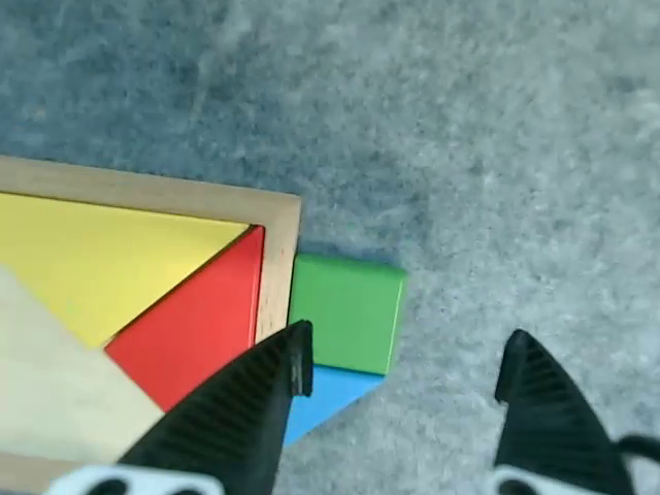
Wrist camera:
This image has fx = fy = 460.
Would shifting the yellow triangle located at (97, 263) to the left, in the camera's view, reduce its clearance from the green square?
no
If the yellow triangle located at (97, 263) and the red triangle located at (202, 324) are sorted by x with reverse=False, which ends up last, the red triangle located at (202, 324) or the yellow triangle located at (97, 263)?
the red triangle
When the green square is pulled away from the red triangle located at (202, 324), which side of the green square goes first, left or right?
right
